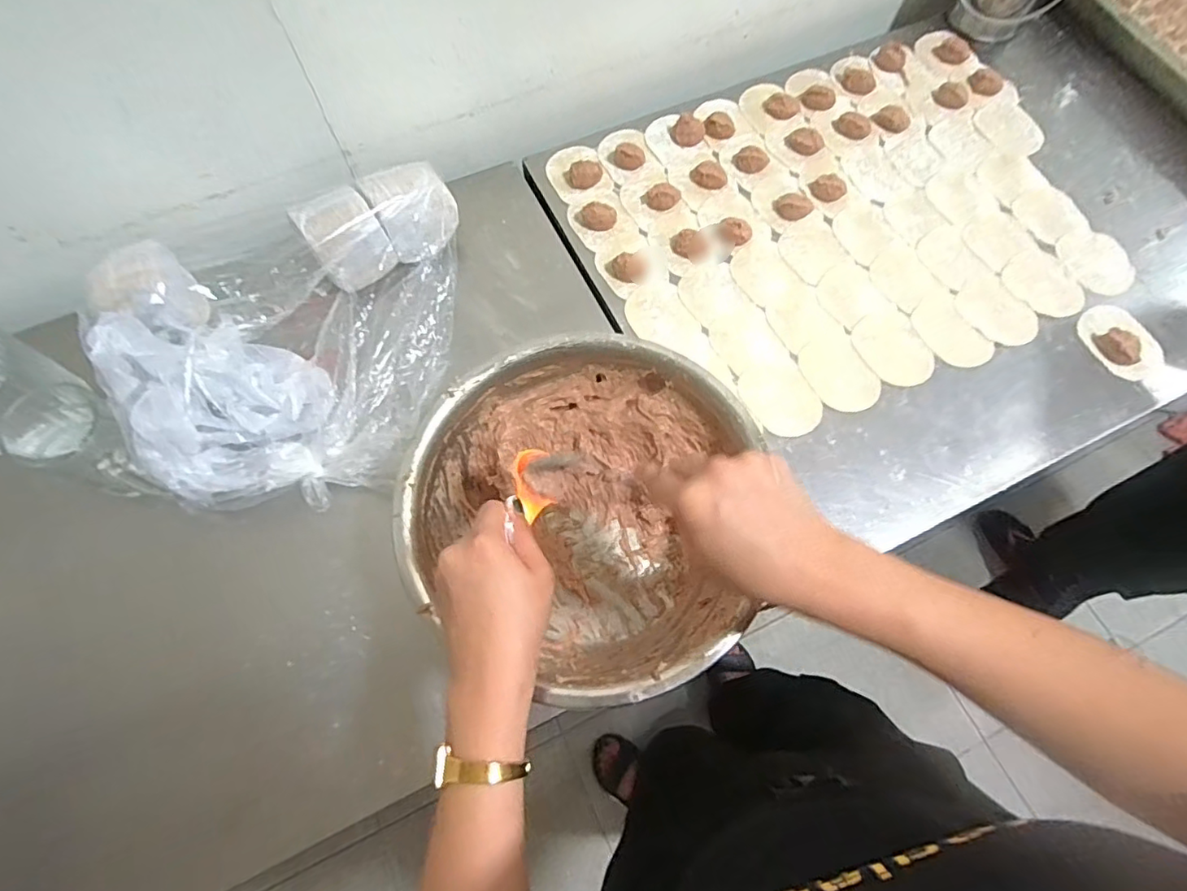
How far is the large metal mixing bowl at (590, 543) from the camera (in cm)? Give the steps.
Endpoints: (578, 336), (578, 709)
Actual span ≈ 32.3 cm
Span in pixels = 709 − 336 = 373 px
Focal length ≈ 570 px
Depth = focal length × actual span / span in pixels = 570 × 32.3 / 373 = 49.4 cm
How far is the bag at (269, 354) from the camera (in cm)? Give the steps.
Endpoints: (80, 333), (451, 333)
Actual span ≈ 36.8 cm
Span in pixels = 451 − 80 = 371 px
Depth = focal length × actual span / span in pixels = 570 × 36.8 / 371 = 56.5 cm
